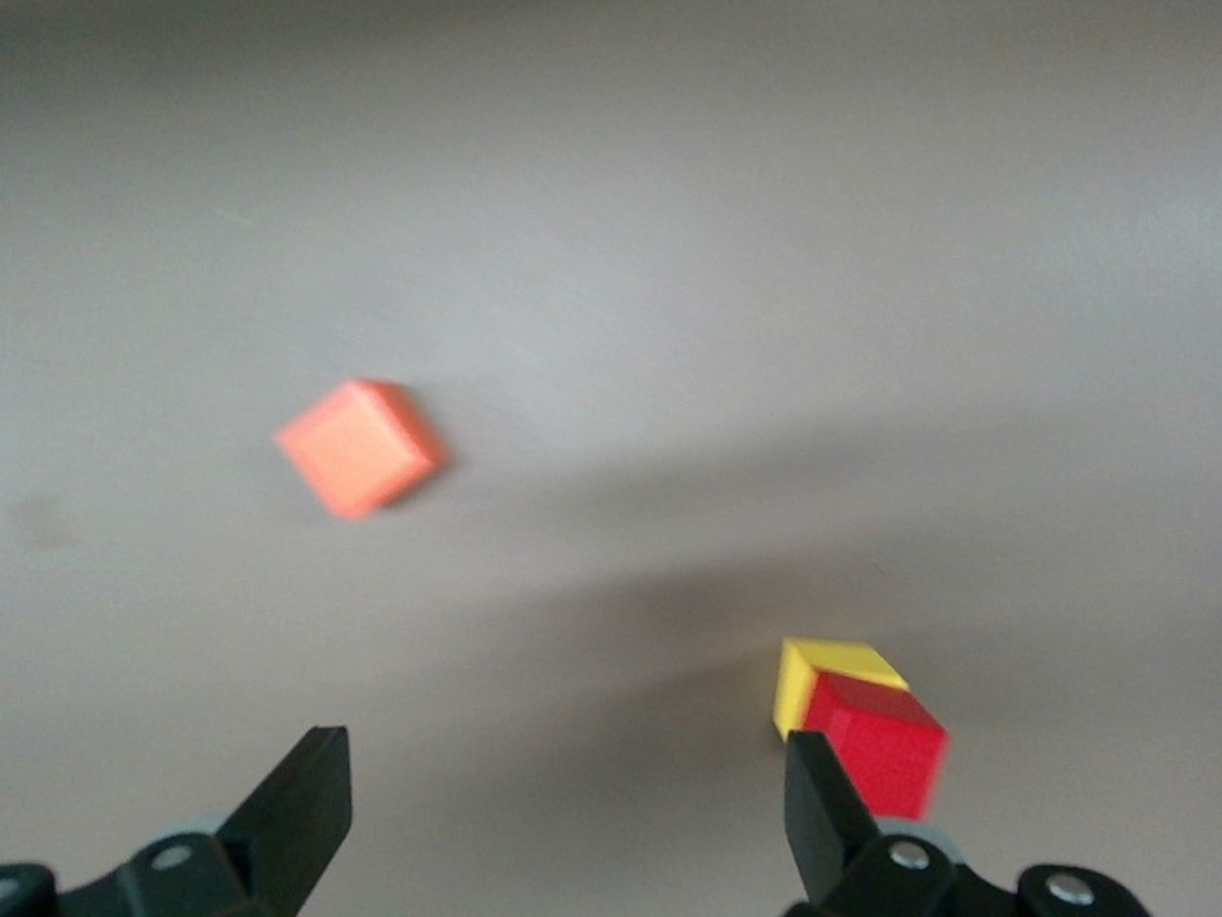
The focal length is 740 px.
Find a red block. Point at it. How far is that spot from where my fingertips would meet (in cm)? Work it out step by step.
Where the fingertips would meet: pixel (570, 746), depth ≈ 16.4 cm
Red block: pixel (888, 744), depth ≈ 32.5 cm
Ahead = object depth − fingertip depth = 32.5 − 16.4 = 16.1 cm
Right of the fingertips ≈ 13.0 cm
Down from the fingertips ≈ 6.0 cm
Total distance = √(ahead² + right² + down²) = √(16.1² + 13.0² + 6.0²) = 21.5 cm
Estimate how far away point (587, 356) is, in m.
0.393
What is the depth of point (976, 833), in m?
0.426
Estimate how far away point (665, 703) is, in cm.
41.5
